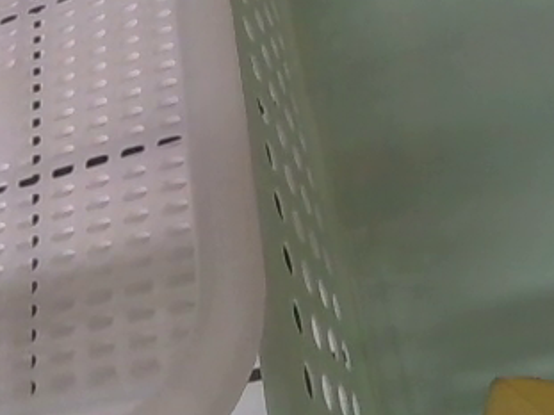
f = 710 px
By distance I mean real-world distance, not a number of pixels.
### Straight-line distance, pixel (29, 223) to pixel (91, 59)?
Approx. 3.2 inches

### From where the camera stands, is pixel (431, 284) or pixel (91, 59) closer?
Pixel (431, 284)

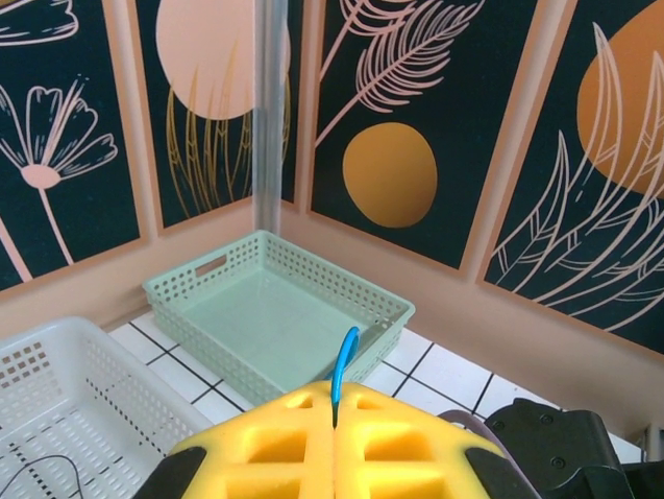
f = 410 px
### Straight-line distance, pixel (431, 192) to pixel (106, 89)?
Approx. 19.0 inches

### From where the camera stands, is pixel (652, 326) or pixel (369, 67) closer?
Pixel (652, 326)

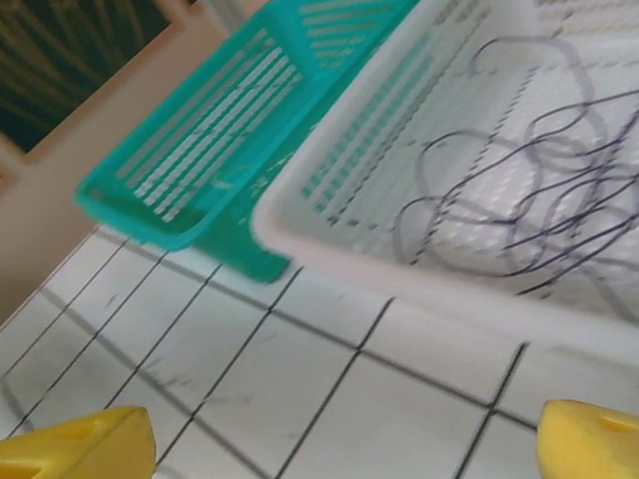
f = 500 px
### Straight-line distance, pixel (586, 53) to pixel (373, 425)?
Approx. 13.8 inches

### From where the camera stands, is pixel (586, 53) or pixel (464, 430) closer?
Pixel (464, 430)

